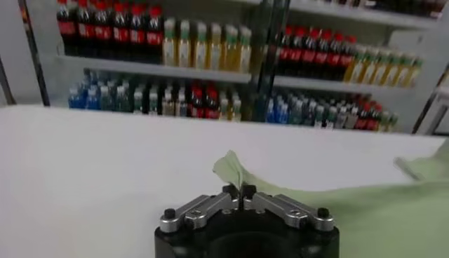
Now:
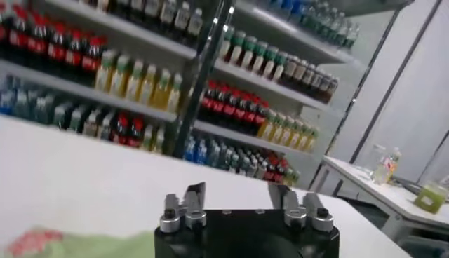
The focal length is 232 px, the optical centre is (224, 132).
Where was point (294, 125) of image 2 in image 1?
[389, 58]
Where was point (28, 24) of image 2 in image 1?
[90, 11]
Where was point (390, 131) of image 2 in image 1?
out of view
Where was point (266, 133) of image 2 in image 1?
[355, 75]
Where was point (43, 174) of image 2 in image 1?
[191, 177]
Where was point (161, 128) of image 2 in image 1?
[235, 92]
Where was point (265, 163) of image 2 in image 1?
[355, 110]
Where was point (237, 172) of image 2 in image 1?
[323, 125]
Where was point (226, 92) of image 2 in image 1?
[302, 35]
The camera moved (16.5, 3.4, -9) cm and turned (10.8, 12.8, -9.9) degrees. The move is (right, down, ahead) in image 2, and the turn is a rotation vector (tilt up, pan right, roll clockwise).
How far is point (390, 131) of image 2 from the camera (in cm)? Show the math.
Match in image 1: out of view, so can't triangulate
Estimated depth: about 263.1 cm
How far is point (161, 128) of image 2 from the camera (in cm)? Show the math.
Match in image 1: (235, 92)
Lens distortion: small
Corrected for the turn = (235, 92) rotated by (-10.8, -12.8, 9.9) degrees = (186, 134)
Shift in x = 186 - 161 = 25 px
Pixels from centre = 186 - 224 = -38 px
Depth = (focal length * move right - pixels from centre * move ahead) / shift = (232 * 16.5 - (-38) * (-9)) / 25 = (3828 - 342) / 25 = 3486 / 25 = 139.4 cm
